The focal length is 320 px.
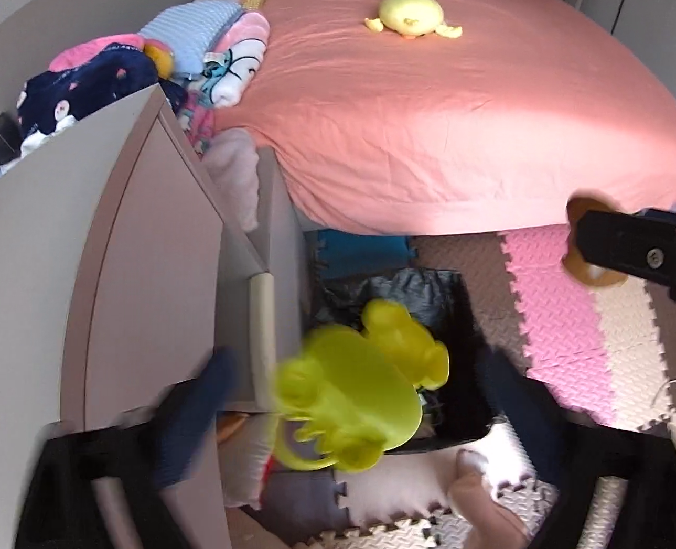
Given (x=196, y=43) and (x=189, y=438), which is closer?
(x=189, y=438)

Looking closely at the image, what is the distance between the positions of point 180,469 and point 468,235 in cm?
97.5

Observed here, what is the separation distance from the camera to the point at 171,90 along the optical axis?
417 millimetres

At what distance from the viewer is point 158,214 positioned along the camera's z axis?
8.16 inches

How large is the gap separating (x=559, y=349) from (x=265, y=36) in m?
1.190

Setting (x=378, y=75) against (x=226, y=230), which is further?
(x=378, y=75)

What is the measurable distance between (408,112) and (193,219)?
0.482m

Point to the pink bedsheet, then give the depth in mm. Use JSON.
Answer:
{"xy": [463, 108], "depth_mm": 561}

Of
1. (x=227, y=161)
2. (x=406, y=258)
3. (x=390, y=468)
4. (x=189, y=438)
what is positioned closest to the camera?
(x=189, y=438)

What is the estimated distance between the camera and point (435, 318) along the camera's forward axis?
69.4 centimetres

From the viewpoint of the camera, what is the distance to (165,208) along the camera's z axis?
219 millimetres

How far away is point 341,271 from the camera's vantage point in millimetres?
935

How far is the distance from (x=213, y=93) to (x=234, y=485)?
0.790 meters

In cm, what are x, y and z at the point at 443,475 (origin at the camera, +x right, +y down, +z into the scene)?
(25.6, 50.5, 66.4)

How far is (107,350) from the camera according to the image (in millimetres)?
135

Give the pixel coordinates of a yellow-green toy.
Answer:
(343, 401)

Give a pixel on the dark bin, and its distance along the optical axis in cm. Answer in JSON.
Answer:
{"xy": [442, 302], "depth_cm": 67.7}

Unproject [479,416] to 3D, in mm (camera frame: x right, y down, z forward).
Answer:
(280, 288, 562)

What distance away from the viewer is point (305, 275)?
81.4 centimetres

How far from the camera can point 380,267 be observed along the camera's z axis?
36.44 inches

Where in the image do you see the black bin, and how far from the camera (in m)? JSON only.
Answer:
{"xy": [458, 333], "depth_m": 0.639}
